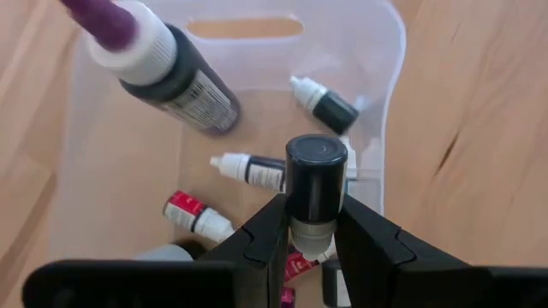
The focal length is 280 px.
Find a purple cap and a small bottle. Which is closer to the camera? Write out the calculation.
Purple cap: at (109, 22), depth: about 8.9 cm
Small bottle: at (259, 170), depth: about 16.8 cm
Depths: 8.9 < 16.8
Answer: purple cap
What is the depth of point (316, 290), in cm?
17.4
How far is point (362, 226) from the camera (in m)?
0.075
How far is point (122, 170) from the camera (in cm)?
20.1
